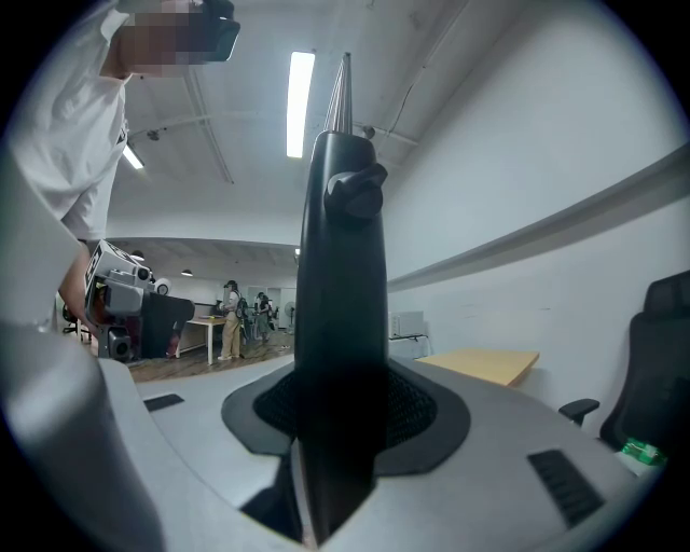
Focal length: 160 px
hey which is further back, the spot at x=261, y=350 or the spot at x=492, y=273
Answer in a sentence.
The spot at x=261, y=350 is farther.
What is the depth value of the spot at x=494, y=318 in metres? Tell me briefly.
About 1.01 meters from the camera.
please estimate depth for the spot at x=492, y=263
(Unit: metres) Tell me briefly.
Somewhere near 1.05 meters.
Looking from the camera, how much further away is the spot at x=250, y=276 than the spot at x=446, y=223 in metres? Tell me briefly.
3.57 meters behind.
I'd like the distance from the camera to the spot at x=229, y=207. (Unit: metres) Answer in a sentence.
The camera is 2.57 meters from the spot at x=229, y=207.
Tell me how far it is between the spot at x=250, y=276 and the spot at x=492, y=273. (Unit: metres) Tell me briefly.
Best guess: 5.93 meters.
